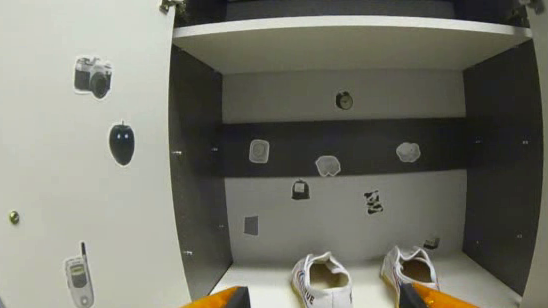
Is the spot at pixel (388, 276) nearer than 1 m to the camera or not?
Yes.
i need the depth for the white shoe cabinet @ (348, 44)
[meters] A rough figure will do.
Around 0.43 m.
